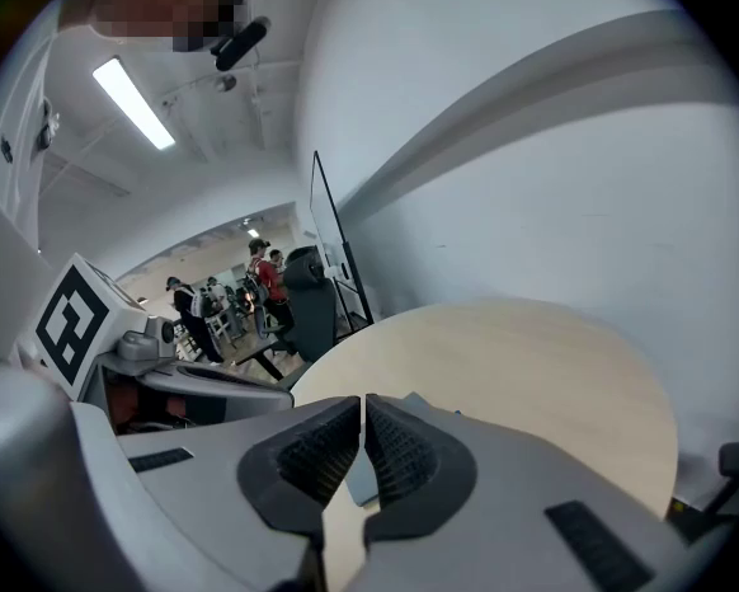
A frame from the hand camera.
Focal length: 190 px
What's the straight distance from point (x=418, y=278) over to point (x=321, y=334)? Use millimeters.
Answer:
880
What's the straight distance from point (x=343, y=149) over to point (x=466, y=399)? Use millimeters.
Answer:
1885
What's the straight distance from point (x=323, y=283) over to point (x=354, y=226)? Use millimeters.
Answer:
1436
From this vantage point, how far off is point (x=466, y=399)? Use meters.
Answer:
0.400
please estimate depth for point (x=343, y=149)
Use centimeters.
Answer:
141.9
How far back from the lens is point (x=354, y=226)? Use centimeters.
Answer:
226.4
